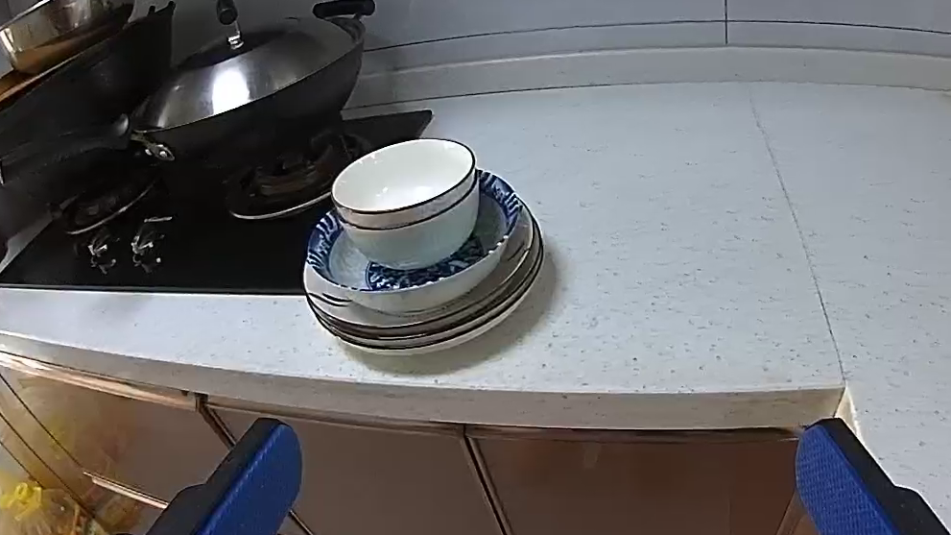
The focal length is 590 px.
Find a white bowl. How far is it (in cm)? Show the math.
Position in the image: (407, 182)
Endpoints: (336, 206), (474, 160)
Span in the image = sqrt((474 - 336)^2 + (206 - 160)^2) = 145 px
Physical span: about 11.0 cm
Distance from the camera = focal length * physical span / span in the image = 590 * 11.0 / 145 = 44.8 cm
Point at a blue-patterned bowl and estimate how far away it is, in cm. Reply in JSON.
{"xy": [338, 269], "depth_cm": 44.6}
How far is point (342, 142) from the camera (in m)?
0.73
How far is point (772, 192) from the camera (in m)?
0.55
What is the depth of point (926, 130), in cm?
63.0
